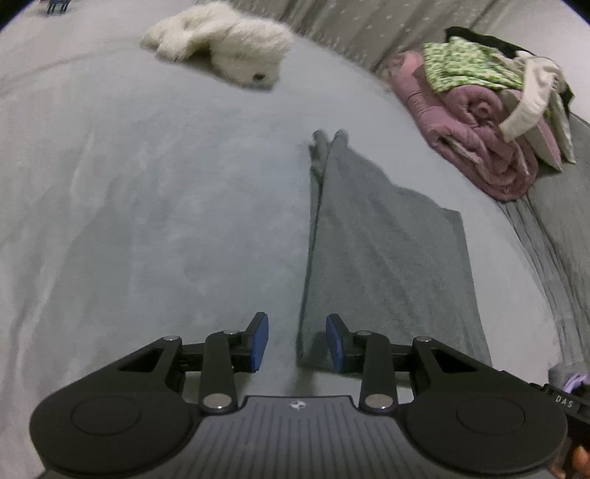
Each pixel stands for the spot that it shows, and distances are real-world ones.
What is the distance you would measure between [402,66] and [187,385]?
6.544 feet

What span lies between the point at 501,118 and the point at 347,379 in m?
0.960

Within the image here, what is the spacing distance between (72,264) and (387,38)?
250.8 centimetres

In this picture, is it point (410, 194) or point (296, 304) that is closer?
point (296, 304)

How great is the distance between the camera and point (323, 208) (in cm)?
24.7

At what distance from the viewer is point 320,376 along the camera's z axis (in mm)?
172

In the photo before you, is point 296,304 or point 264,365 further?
point 296,304

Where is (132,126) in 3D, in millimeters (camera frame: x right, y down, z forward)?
(-162, -124, 212)

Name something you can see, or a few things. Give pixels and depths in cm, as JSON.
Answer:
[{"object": "grey bed", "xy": [148, 206], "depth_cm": 17.8}, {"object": "folded grey garment", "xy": [388, 265], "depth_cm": 23.9}, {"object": "white plush dog", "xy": [221, 47], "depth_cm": 32.0}, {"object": "rolled pink blanket", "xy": [476, 136], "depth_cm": 70.0}]

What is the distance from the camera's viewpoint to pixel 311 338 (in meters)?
0.176

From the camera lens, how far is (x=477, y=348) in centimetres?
24.8

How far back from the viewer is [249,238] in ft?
0.686

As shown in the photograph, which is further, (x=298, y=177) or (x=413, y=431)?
(x=298, y=177)

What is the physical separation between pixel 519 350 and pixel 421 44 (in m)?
2.398

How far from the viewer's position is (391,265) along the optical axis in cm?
24.2

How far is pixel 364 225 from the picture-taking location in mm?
261

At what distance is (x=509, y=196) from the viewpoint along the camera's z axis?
2.695ft

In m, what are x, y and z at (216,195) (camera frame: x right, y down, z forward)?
(-0.067, -0.047, 0.218)
